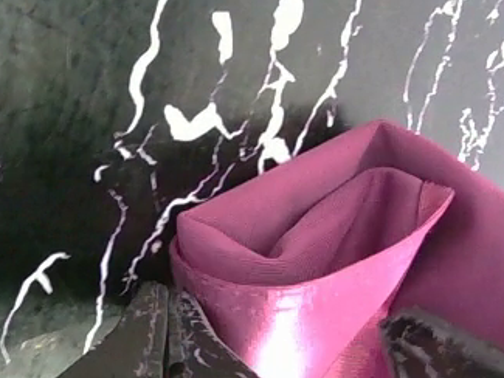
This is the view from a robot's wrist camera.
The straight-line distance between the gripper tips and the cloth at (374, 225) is 58 mm.
